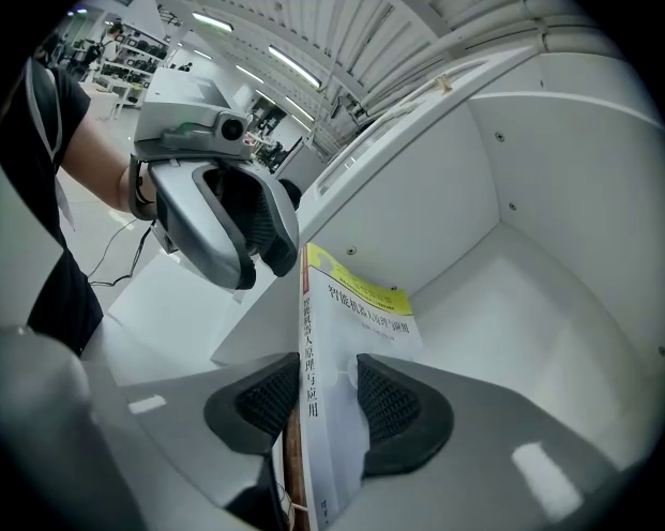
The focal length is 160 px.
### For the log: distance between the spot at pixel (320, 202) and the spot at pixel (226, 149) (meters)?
0.141 meters

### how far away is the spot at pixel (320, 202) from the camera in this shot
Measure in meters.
0.223 meters

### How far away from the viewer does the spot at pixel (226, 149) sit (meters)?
0.099 meters

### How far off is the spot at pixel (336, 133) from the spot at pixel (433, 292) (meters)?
4.592 meters

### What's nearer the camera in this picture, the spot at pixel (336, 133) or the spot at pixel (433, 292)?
the spot at pixel (433, 292)

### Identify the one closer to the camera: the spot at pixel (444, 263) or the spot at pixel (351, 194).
the spot at pixel (351, 194)

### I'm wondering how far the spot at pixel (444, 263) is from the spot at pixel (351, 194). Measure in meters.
0.235 meters

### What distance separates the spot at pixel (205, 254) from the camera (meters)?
0.060 meters

